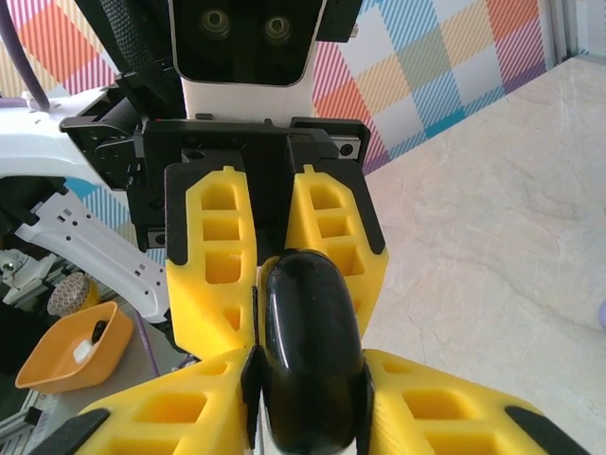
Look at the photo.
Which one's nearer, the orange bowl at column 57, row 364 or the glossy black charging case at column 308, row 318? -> The glossy black charging case
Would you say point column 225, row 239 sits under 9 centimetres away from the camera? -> No
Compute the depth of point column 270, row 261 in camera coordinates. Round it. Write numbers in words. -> Nine centimetres
